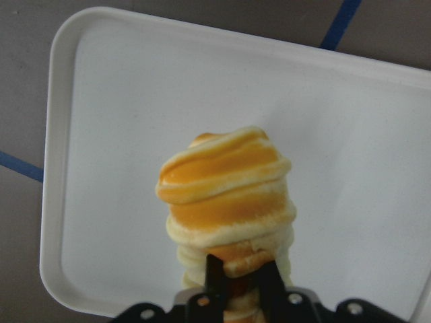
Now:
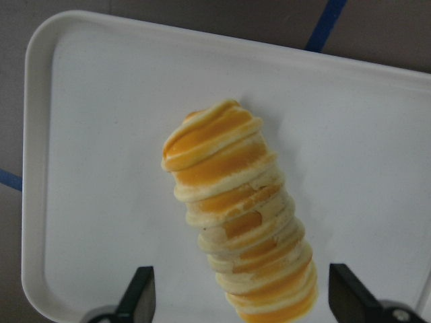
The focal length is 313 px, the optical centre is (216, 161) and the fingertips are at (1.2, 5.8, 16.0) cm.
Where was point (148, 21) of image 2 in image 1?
[169, 18]
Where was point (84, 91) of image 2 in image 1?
[105, 85]
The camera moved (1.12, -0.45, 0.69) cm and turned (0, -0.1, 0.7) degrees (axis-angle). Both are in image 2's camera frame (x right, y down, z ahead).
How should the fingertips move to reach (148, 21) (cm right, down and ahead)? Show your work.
Match in image 1: (169, 18)
Lens distortion: small
With the camera's turn undone = (169, 18) rotated by (0, 0.1, -0.7) degrees = (168, 19)
Parallax in x = 168 - 148 = 20 px
Pixels from centre = 168 - 216 = -48 px
Depth = (focal length * move right - pixels from centre * move ahead) / parallax = (313 * 1.12 - (-48) * 0.69) / 20 = (350.56 - (-33.12)) / 20 = 383.68 / 20 = 19.2 cm
Right of the camera = (x - centre x) * depth / focal length = (148 - 216) * 19.2 / 313 = -4.2 cm
Down from the camera = (y - centre y) * depth / focal length = (21 - 161) * 19.2 / 313 = -8.6 cm
From the fingertips = (right, down, depth) - fingertips = (-4.2, -8.6, 19.2) - (1.2, 5.8, 16.0) = (-5.4, -14.4, 3.2) cm
Between the fingers? no
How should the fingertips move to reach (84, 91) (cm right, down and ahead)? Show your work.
Match in image 1: (105, 85)
Lens distortion: small
With the camera's turn undone = (105, 85) rotated by (0, 0.1, -0.7) degrees = (105, 86)
Parallax in x = 105 - 84 = 21 px
Pixels from centre = 105 - 216 = -111 px
Depth = (focal length * move right - pixels from centre * move ahead) / parallax = (313 * 1.12 - (-111) * 0.69) / 21 = (350.56 - (-76.59)) / 21 = 427.15 / 21 = 20.3 cm
Right of the camera = (x - centre x) * depth / focal length = (84 - 216) * 20.3 / 313 = -8.6 cm
Down from the camera = (y - centre y) * depth / focal length = (91 - 161) * 20.3 / 313 = -4.5 cm
From the fingertips = (right, down, depth) - fingertips = (-8.6, -4.5, 20.3) - (1.2, 5.8, 16.0) = (-9.8, -10.3, 4.3) cm
Between the fingers? no
